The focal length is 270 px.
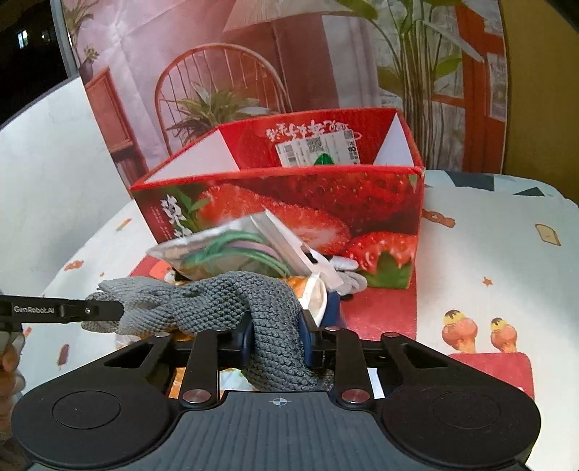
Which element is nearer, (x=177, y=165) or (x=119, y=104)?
(x=177, y=165)

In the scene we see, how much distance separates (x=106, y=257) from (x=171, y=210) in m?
0.268

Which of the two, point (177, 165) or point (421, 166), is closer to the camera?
point (421, 166)

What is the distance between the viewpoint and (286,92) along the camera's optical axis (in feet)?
1.801

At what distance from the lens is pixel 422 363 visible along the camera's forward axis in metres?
0.070

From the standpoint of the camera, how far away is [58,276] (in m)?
0.450

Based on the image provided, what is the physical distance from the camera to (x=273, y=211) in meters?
0.248

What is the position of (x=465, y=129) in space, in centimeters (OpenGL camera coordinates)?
(41.1, 26.4, -43.6)

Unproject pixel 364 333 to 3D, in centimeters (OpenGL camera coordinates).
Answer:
(8.2, -7.6, -23.5)

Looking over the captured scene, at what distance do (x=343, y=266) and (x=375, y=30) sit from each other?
0.503 meters

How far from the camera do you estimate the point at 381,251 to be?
0.776 ft

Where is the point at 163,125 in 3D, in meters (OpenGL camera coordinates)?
(-0.344, 0.384, -0.713)

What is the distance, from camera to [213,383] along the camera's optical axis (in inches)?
2.41

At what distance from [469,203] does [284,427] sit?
43.1 centimetres

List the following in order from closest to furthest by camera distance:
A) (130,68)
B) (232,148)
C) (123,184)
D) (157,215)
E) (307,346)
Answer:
(307,346), (157,215), (232,148), (130,68), (123,184)

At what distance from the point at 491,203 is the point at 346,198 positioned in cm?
30.8

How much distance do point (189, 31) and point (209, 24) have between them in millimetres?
63

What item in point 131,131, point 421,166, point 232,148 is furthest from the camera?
point 131,131

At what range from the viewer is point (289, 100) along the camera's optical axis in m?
0.561

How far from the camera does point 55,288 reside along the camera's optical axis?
418mm

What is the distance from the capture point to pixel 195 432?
0.145 feet

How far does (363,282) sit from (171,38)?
0.740m

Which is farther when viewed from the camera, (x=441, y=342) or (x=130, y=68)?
(x=130, y=68)
